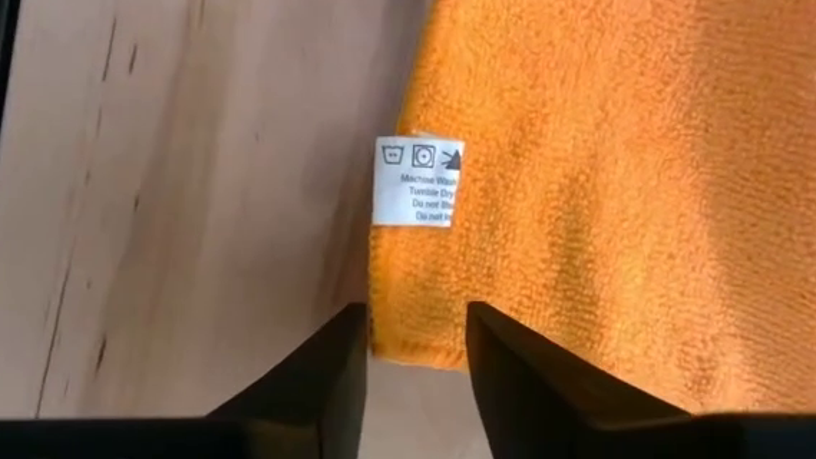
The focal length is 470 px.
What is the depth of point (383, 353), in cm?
10.5
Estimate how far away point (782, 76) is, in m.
0.112
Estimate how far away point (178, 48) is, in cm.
10.9
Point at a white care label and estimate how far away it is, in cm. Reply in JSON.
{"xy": [419, 182], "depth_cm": 10.2}
